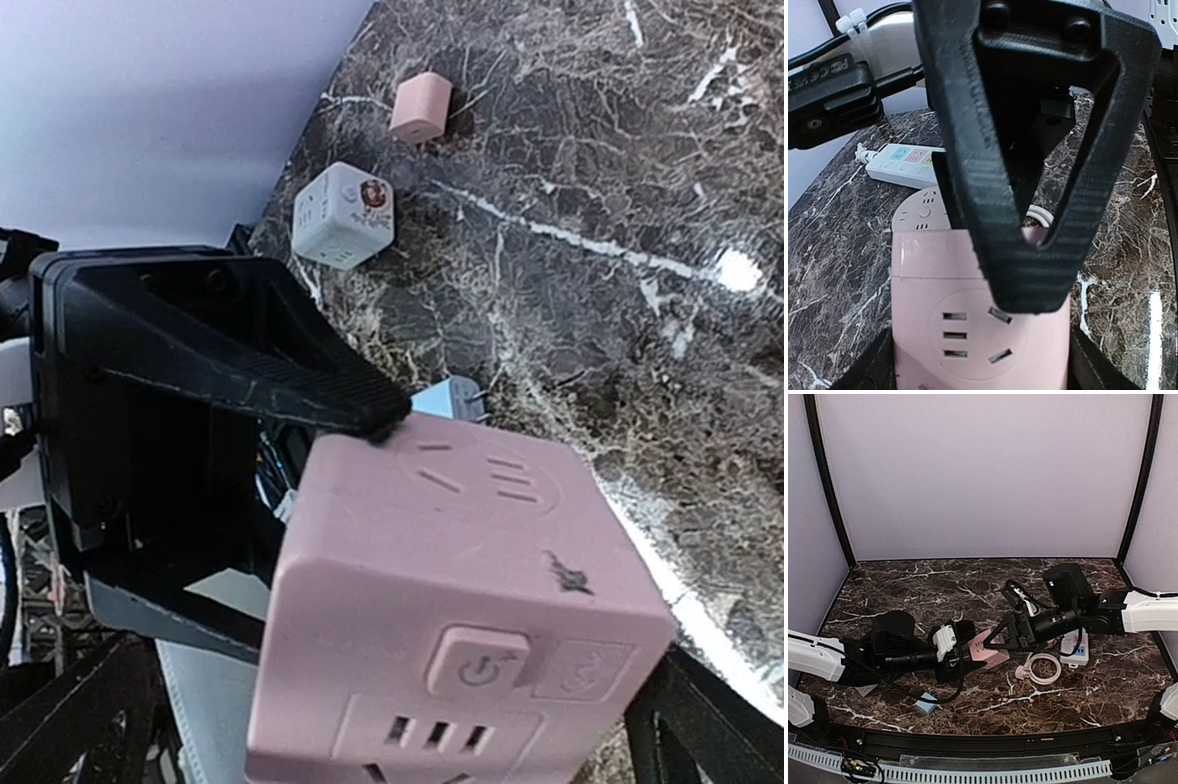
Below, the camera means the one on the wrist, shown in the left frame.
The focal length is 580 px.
The arm brings its fingertips to the small pink block at (422,103) by translating the gripper 2 cm right, 10 cm up and 36 cm forward.
The forward offset of the white cube at (341,216) from the gripper's fingertips along the approach axis is 34 cm.
The white cube at (341,216) lies to the gripper's left.
